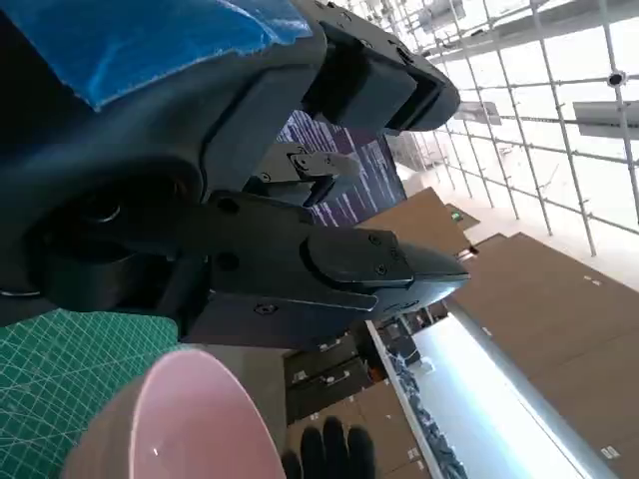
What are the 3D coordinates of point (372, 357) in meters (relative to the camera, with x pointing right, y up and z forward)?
(0.399, -0.845, 2.857)

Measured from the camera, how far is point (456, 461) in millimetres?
2065

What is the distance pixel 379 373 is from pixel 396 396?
307mm

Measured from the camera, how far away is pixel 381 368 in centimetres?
272.0

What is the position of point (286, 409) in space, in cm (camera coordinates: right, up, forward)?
(-22.5, -117.1, 272.5)

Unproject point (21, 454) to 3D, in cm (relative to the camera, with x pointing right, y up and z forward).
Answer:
(-18.1, -13.0, 23.7)

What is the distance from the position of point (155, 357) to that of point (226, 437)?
0.428ft

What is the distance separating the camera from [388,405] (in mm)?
2354

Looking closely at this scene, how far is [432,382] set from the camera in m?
2.630

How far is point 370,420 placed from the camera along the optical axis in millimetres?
2304

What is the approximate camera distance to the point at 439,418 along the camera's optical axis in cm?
236.3

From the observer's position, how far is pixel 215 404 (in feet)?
1.104

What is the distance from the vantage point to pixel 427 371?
8.904 feet

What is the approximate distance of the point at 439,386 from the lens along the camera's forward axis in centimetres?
258.2
